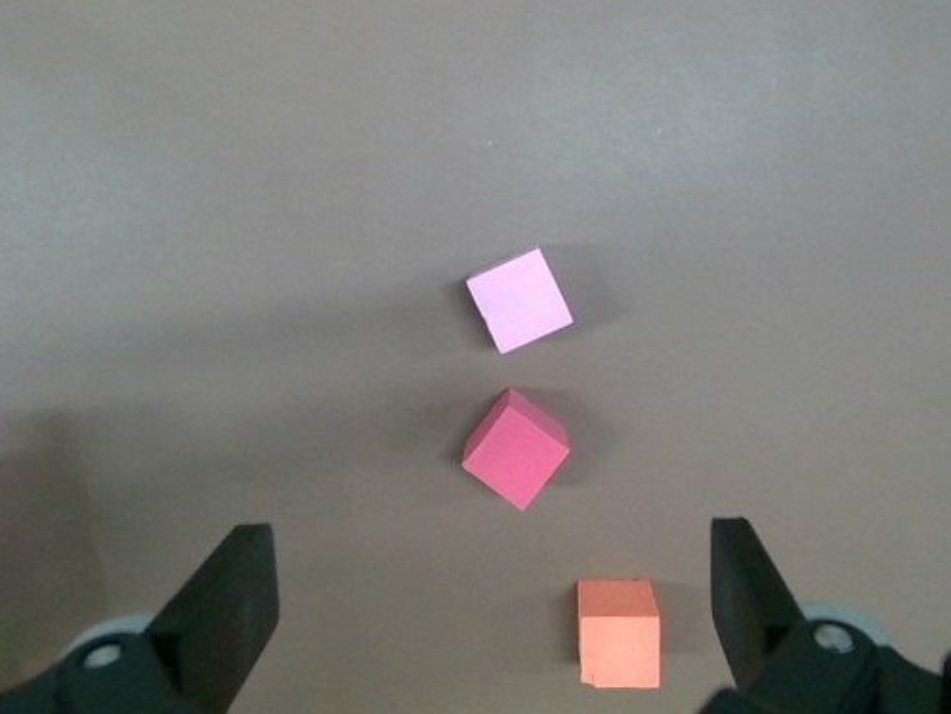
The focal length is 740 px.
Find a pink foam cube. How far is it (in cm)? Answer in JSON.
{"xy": [516, 447], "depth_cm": 55.3}
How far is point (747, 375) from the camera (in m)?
0.611
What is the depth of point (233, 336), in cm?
60.2
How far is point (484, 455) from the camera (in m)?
0.553
